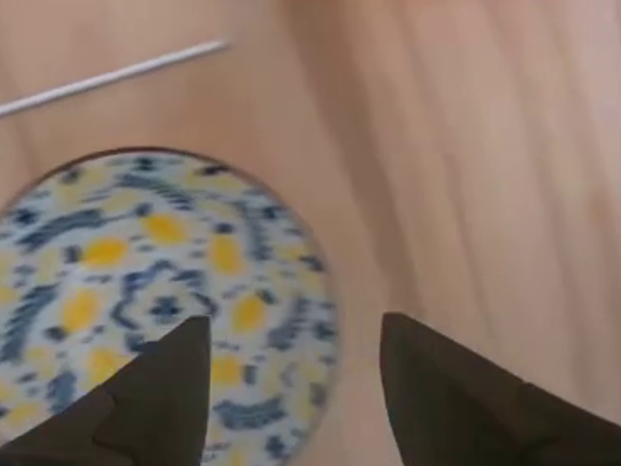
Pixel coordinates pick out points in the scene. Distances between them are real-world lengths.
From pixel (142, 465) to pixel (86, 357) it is 164 millimeters.
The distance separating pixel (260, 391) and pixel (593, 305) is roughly 155 millimeters.
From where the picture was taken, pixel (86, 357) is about 203 millimeters away.
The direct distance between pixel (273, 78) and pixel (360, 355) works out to 123 millimeters.
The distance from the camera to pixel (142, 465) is 57 millimeters.
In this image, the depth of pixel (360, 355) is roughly 237 millimeters.
